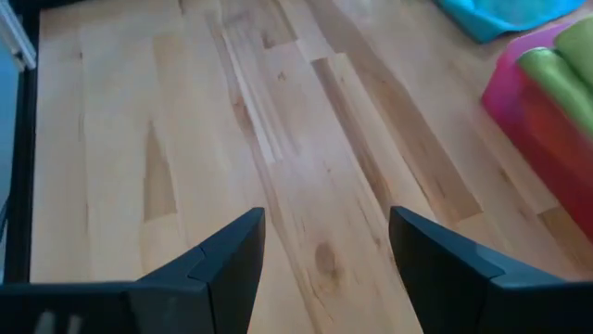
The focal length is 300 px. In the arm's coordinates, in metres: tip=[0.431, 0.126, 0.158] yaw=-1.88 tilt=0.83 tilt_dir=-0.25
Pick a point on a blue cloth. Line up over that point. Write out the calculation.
Blue cloth: at (488, 18)
Spot straight below the gripper: (326, 276)
Offset right in the image ≈ 0.205 m
Offset up in the image ≈ 0.288 m
Image right, in the arm's axes = (cos(yaw), sin(yaw)) = (cos(-1.88), sin(-1.88)) = (-0.304, -0.953)
Image up, in the arm's axes = (-sin(yaw), cos(yaw)) = (0.953, -0.304)
Move = offset right × image right + offset up × image up = 0.205 × (-0.304, -0.953) + 0.288 × (0.953, -0.304) = (0.212, -0.283) m
Goal = tip + move = (0.431, 0.126) + (0.212, -0.283) = (0.643, -0.157) m
Length of the move = √(0.212² + (-0.283)²) = 0.354 m
Lined up already (within 0.02 m)? 0.354 ≥ 0.02, so no
